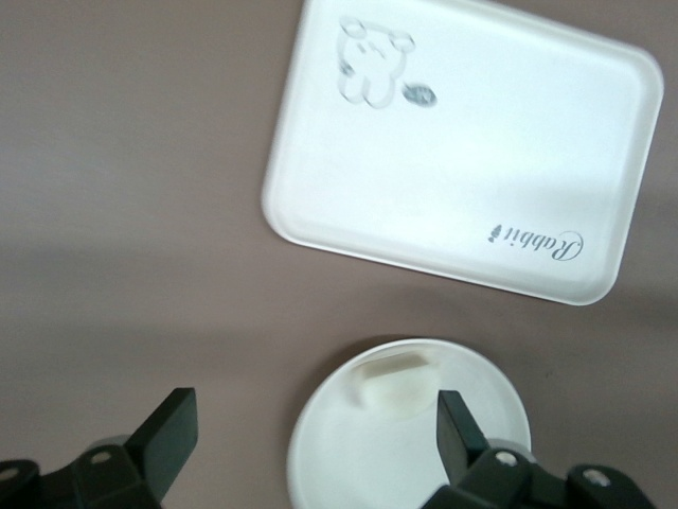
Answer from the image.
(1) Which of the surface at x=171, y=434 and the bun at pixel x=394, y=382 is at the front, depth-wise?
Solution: the surface at x=171, y=434
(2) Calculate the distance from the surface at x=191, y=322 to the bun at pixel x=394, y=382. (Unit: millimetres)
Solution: approximately 170 mm
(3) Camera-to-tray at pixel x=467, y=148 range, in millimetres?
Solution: approximately 337 mm
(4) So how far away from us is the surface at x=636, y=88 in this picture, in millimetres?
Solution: approximately 352 mm
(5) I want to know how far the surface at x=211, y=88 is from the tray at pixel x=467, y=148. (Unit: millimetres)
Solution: approximately 209 mm
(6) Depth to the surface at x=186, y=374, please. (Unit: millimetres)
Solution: approximately 322 mm
